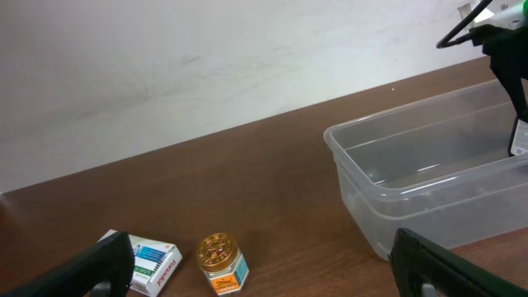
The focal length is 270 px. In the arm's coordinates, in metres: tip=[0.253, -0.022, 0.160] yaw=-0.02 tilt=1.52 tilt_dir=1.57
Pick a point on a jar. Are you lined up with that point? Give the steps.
Jar: pixel (223, 264)
Going straight down, the gripper lands: below the picture
Error right in the picture: about -0.070 m
Error up in the picture: about 0.100 m
Picture right, in the arm's axes = (cos(yaw), sin(yaw)) = (cos(-0.02), sin(-0.02)) = (1.000, -0.020)
Picture up, in the arm's axes = (-sin(yaw), cos(yaw)) = (0.020, 1.000)
Move = error right * picture right + error up * picture up = -0.070 * (1.000, -0.020) + 0.100 * (0.020, 1.000) = (-0.068, 0.101) m
New position = tip + move = (0.253, -0.022) + (-0.068, 0.101) = (0.185, 0.079) m
Length of the move = sqrt((-0.068)^2 + 0.101^2) = 0.122 m
Lined up (within 0.02 m)? 0.122 >= 0.02, so no
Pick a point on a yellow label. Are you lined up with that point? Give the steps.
Yellow label: pixel (226, 284)
Going straight down, the gripper lands: below the picture
Error right in the picture: about -0.074 m
Error up in the picture: about 0.098 m
Picture right, in the arm's axes = (cos(yaw), sin(yaw)) = (cos(-0.02), sin(-0.02)) = (1.000, -0.020)
Picture up, in the arm's axes = (-sin(yaw), cos(yaw)) = (0.020, 1.000)
Move = error right * picture right + error up * picture up = -0.074 * (1.000, -0.020) + 0.098 * (0.020, 1.000) = (-0.072, 0.099) m
New position = tip + move = (0.253, -0.022) + (-0.072, 0.099) = (0.181, 0.077) m
Length of the move = sqrt((-0.072)^2 + 0.099^2) = 0.122 m
Lined up (within 0.02 m)? 0.122 >= 0.02, so no
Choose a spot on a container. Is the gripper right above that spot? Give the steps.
Container: pixel (418, 165)
Going straight down, the gripper lands: below the picture
Error right in the picture: about 0.171 m
Error up in the picture: about 0.230 m
Picture right, in the arm's axes = (cos(yaw), sin(yaw)) = (cos(-0.02), sin(-0.02)) = (1.000, -0.020)
Picture up, in the arm's axes = (-sin(yaw), cos(yaw)) = (0.020, 1.000)
Move = error right * picture right + error up * picture up = 0.171 * (1.000, -0.020) + 0.230 * (0.020, 1.000) = (0.176, 0.227) m
New position = tip + move = (0.253, -0.022) + (0.176, 0.227) = (0.429, 0.205) m
Length of the move = sqrt(0.176^2 + 0.227^2) = 0.287 m
Lined up (within 0.02 m)? 0.287 >= 0.02, so no
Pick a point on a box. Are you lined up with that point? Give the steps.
Box: pixel (158, 256)
Going straight down, the gripper lands: below the picture
Error right in the picture: about -0.156 m
Error up in the picture: about 0.136 m
Picture right, in the arm's axes = (cos(yaw), sin(yaw)) = (cos(-0.02), sin(-0.02)) = (1.000, -0.020)
Picture up, in the arm's axes = (-sin(yaw), cos(yaw)) = (0.020, 1.000)
Move = error right * picture right + error up * picture up = -0.156 * (1.000, -0.020) + 0.136 * (0.020, 1.000) = (-0.153, 0.139) m
New position = tip + move = (0.253, -0.022) + (-0.153, 0.139) = (0.100, 0.117) m
Length of the move = sqrt((-0.153)^2 + 0.139^2) = 0.207 m
Lined up (within 0.02 m)? 0.207 >= 0.02, so no
